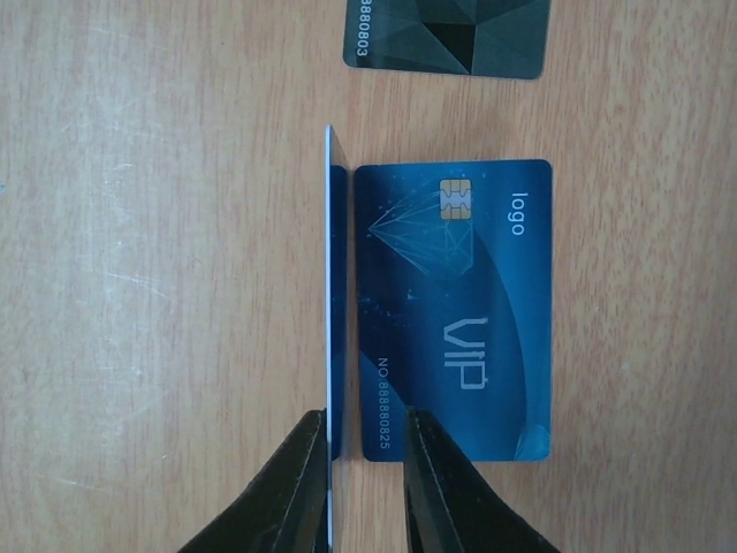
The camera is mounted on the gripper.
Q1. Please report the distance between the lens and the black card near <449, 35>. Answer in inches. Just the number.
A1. 4.7

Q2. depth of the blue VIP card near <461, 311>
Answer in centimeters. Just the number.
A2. 12.6

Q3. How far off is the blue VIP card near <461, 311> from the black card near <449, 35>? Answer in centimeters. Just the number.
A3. 7.5

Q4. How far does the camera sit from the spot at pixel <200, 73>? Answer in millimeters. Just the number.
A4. 125

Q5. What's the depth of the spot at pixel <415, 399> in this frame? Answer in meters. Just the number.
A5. 0.129

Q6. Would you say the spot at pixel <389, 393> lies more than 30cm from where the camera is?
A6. no

